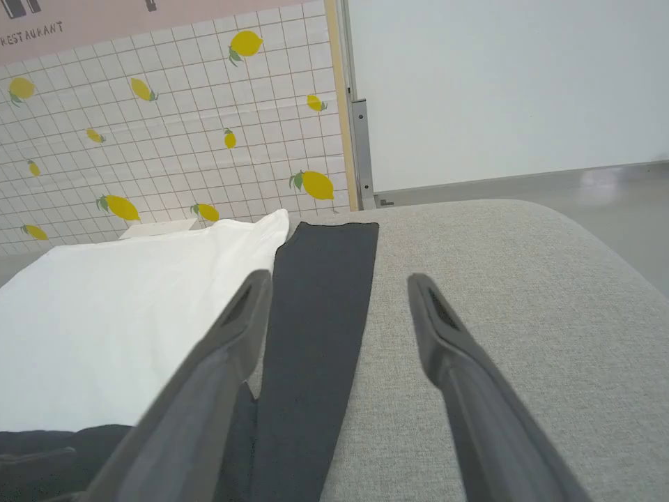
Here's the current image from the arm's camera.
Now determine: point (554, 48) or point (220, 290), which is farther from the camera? Point (554, 48) is the farther one.
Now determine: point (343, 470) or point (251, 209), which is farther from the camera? Point (251, 209) is the farther one.
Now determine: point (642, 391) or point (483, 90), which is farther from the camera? Point (483, 90) is the farther one.
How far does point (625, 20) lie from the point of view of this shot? About 804 mm from the camera.
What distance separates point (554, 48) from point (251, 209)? Around 874 mm, point to point.
